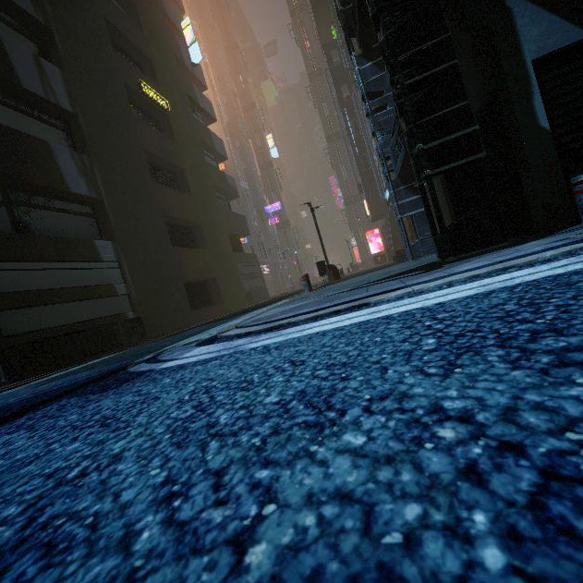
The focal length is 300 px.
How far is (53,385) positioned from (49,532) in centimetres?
416

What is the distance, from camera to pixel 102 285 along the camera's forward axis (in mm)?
9234

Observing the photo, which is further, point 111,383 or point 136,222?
point 136,222

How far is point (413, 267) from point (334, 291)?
1.71 meters

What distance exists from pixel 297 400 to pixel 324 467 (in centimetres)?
38

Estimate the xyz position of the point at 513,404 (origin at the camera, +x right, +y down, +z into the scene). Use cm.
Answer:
(46, 23, 61)

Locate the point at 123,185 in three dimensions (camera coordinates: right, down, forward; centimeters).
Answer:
(-641, -405, 1123)

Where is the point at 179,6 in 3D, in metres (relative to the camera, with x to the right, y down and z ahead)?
(-8.27, -21.08, 21.81)

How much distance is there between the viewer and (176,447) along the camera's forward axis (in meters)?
0.88

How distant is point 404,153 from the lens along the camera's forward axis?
6800mm

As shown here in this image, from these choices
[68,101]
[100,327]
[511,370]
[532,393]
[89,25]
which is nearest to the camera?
[532,393]

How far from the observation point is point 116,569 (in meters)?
0.48

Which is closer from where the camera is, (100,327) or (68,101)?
(100,327)

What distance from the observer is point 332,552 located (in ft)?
1.32

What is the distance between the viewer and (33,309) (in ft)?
23.8

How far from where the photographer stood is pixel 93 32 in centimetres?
1199

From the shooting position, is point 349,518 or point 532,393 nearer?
point 349,518

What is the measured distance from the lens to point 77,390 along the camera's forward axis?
2.73m

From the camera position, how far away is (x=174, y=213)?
13858 mm

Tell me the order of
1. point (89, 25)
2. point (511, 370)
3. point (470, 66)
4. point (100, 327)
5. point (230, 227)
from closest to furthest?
point (511, 370)
point (470, 66)
point (100, 327)
point (89, 25)
point (230, 227)

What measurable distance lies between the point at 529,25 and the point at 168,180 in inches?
585

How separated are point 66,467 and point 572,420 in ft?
4.45

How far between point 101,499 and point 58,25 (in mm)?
15824
